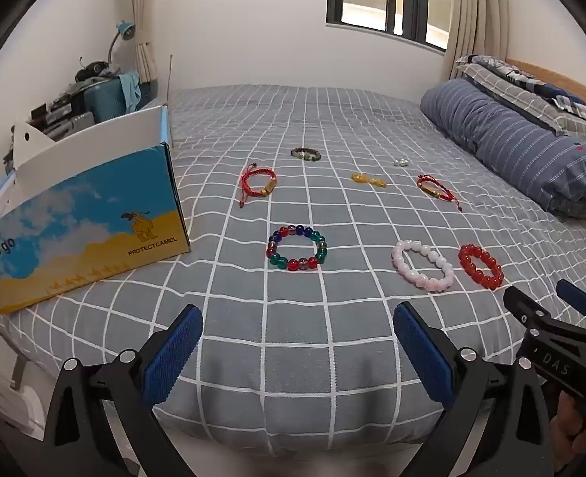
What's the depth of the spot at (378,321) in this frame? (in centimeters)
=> 17 cm
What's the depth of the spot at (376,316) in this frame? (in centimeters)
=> 17 cm
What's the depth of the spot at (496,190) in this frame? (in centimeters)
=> 38 cm
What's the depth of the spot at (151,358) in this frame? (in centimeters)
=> 6 cm
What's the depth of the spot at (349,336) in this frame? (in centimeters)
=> 16 cm
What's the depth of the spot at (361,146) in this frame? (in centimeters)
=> 52 cm
